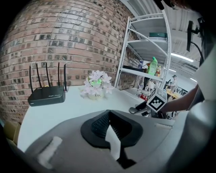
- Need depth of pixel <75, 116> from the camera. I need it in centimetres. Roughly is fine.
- 19 centimetres
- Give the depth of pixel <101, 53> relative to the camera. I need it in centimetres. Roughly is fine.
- 54 centimetres
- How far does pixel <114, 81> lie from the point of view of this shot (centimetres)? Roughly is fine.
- 84 centimetres
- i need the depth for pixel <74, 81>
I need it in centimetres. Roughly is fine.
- 47 centimetres
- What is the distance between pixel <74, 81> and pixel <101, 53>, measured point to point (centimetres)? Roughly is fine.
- 43 centimetres
